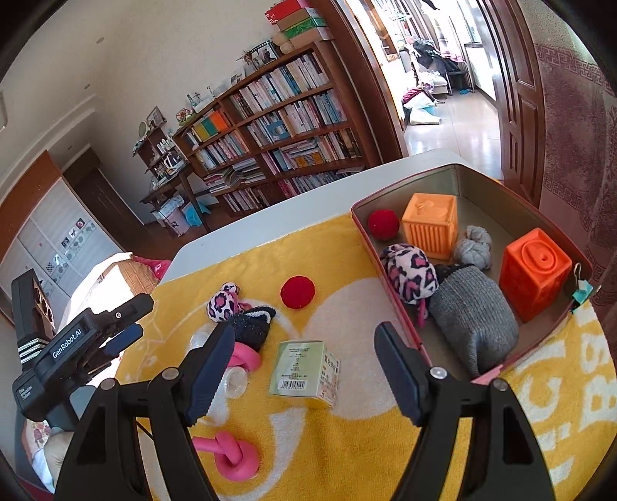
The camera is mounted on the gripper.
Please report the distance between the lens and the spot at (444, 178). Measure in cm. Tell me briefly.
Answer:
Depth: 27.0 centimeters.
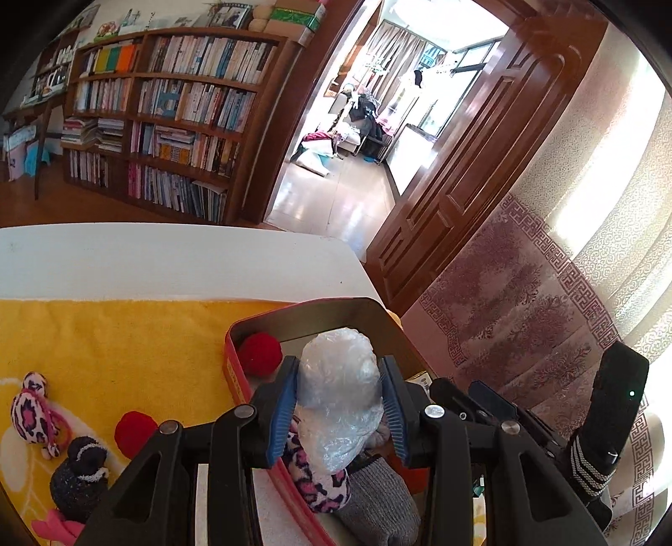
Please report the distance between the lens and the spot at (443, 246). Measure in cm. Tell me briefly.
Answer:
Depth: 96.0 centimeters.
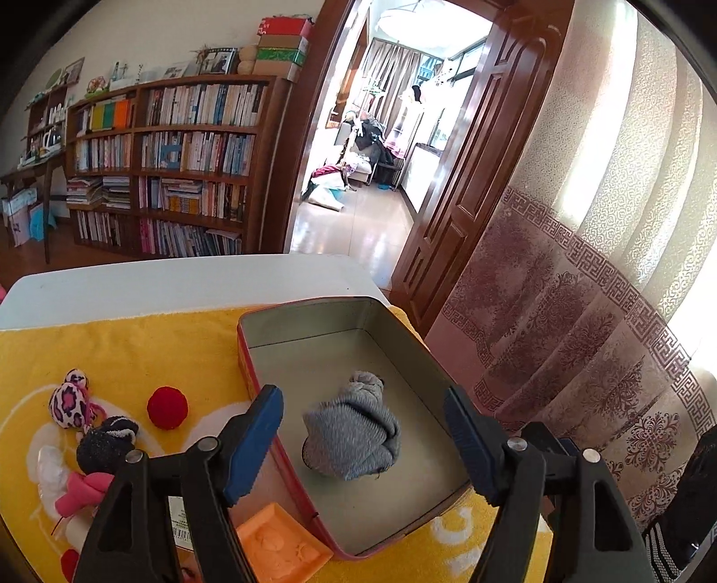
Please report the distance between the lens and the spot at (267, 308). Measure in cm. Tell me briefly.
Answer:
Depth: 28.4 centimeters.
